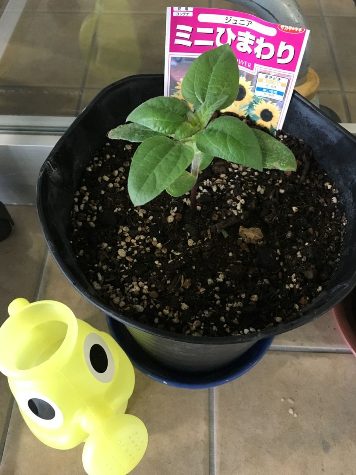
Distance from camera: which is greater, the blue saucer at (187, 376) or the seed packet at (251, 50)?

The blue saucer.

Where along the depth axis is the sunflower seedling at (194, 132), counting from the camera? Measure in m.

About 0.424 m.

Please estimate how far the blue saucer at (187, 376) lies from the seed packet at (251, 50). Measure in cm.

About 31.4 cm.

